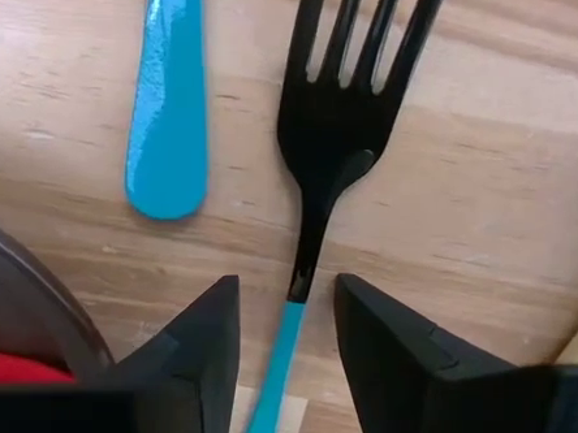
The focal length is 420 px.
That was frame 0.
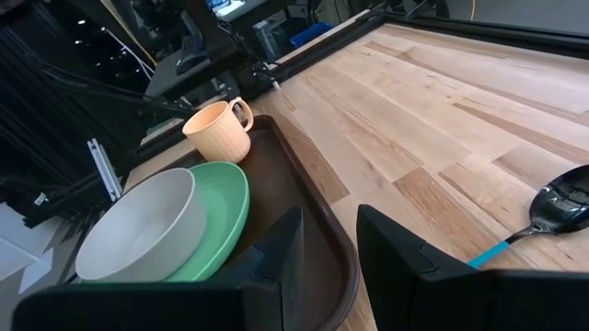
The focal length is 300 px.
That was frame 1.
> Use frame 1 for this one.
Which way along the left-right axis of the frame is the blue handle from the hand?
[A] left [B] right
B
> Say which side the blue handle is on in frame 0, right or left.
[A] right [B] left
B
